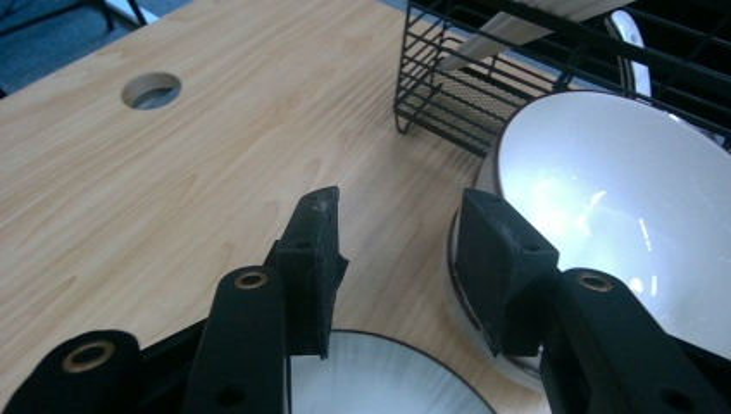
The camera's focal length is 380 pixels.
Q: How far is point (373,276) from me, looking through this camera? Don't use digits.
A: twenty-four centimetres
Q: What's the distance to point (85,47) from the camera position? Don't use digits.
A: one hundred thirty-one centimetres
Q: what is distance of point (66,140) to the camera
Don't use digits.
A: twenty-nine centimetres
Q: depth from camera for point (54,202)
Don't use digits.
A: twenty-six centimetres
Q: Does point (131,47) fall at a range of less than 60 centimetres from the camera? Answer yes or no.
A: yes
